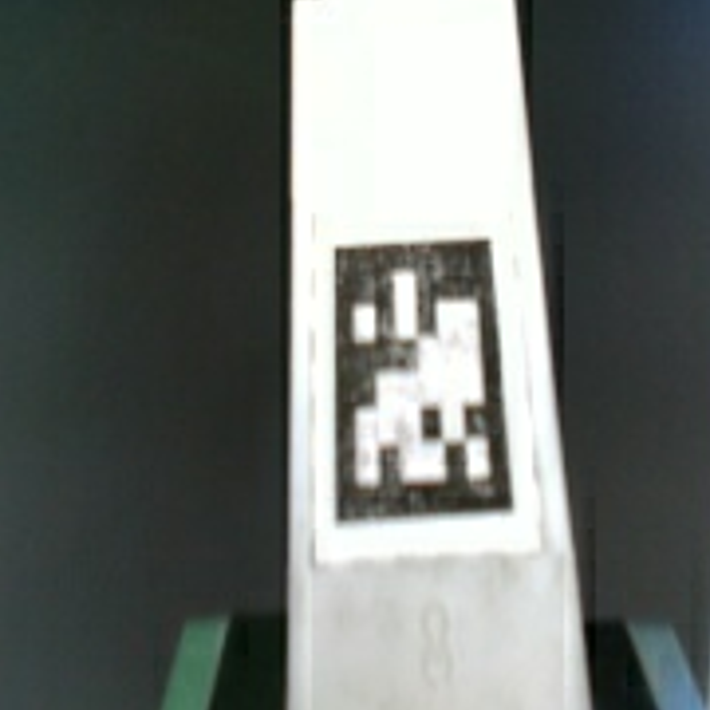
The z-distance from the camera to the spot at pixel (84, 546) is 6.1 in.
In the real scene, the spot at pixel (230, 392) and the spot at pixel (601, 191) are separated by 4.6 in, point to point.
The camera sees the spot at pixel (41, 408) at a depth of 6.4 in.
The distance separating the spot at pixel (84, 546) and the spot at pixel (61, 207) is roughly 2.2 in.
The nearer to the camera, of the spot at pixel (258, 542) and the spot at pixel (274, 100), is the spot at pixel (258, 542).
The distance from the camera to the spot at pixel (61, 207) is 6.9 in.
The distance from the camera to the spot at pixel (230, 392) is 6.5 in.
